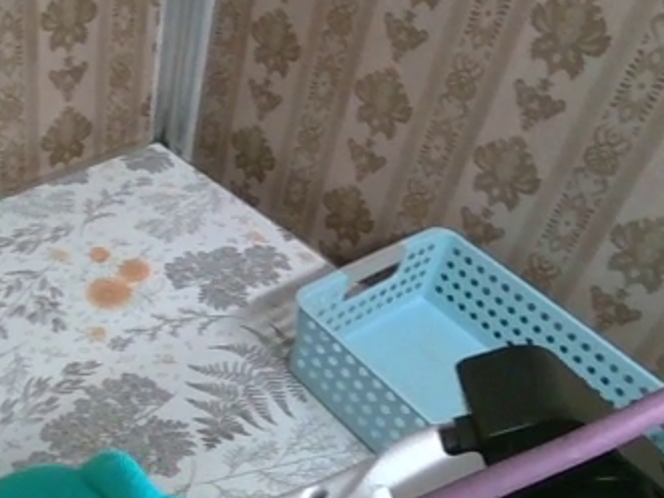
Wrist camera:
The surface at <113, 213> or the surface at <201, 486>: which one is farther away from the camera?
Answer:
the surface at <113, 213>
distance camera the surface at <526, 260>
(Unit: inches)
Answer:
29.3 in
What depth does the camera see the surface at <243, 241> at (inches)?
Answer:
32.0 in
I wonder if the surface at <283, 229> is further away from the camera than the surface at <540, 342>. Yes or no?
Answer:
yes
Is the gap between the camera and the surface at <253, 302> smaller than 20 in? Yes or no?
Answer:
no
Now find how far the surface at <201, 486> is from the surface at <283, 229>. (Unit: inches)
Answer:
13.4 in
